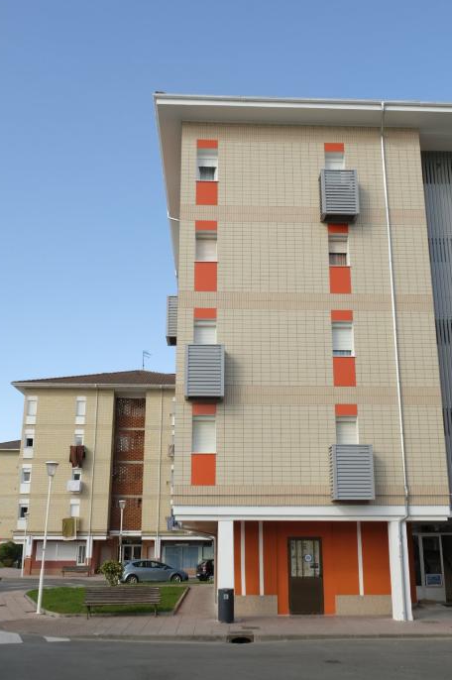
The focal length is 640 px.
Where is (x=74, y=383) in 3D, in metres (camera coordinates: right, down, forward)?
(-12.93, 3.72, 55.16)

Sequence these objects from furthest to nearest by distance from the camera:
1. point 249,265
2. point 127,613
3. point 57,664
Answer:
1. point 249,265
2. point 127,613
3. point 57,664

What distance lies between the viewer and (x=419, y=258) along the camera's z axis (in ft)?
74.6

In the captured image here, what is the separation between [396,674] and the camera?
10.2 metres

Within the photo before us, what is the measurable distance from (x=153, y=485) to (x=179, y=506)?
118ft

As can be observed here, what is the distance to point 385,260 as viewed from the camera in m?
22.7

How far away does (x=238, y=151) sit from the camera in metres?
23.9

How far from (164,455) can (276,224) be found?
35955mm

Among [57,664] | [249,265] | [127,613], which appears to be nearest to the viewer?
[57,664]

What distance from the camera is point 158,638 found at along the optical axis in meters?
15.0

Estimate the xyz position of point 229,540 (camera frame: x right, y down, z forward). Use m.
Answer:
(0.11, 6.13, 19.25)

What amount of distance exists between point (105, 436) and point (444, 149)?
38.1 metres

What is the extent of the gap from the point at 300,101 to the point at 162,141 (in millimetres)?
5613

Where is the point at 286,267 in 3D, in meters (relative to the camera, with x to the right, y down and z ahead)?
(2.11, -2.50, 22.37)

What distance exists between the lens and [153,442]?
182ft

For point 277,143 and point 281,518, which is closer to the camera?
point 281,518

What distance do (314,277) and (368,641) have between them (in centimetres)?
1196

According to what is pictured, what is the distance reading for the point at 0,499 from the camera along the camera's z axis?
73252 mm

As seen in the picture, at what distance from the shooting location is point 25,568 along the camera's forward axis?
51.2m

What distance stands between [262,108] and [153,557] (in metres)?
40.4

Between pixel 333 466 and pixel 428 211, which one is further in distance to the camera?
pixel 428 211

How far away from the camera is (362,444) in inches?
790

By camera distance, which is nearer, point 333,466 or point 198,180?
point 333,466
